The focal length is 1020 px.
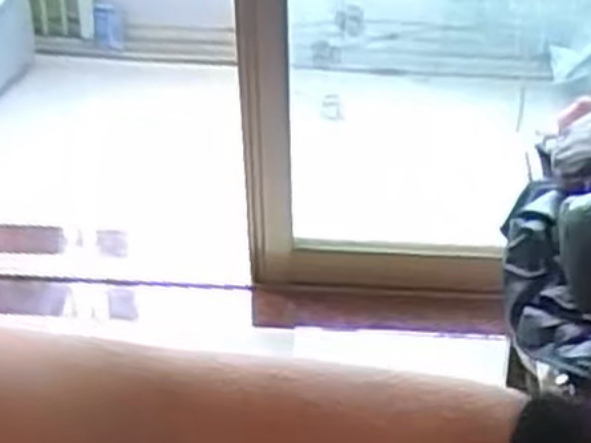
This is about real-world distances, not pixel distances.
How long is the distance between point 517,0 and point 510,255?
3.347 feet

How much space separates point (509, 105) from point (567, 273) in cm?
127.5

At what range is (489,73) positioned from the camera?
7.188 feet

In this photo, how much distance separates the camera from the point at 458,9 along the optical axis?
6.830ft

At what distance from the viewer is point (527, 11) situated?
2.108 meters

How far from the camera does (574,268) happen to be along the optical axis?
3.438ft

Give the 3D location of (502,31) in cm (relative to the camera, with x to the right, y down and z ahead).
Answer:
(38.3, -35.2, 187.2)

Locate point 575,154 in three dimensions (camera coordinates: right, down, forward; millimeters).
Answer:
(322, -78, 1150)

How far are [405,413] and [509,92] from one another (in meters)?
2.059

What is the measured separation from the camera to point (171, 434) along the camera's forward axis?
253mm

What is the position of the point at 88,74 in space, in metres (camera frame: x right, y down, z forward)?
(-0.504, -0.360, 2.615)

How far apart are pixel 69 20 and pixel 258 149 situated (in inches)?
25.08

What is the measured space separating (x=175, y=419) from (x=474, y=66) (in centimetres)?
206.3

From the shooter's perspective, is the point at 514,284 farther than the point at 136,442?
Yes

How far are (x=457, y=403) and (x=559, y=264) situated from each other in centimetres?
84.7

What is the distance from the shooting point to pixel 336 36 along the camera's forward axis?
176.3cm

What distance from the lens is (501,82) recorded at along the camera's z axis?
222.7cm

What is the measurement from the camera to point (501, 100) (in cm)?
225.7

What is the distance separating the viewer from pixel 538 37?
202.6cm
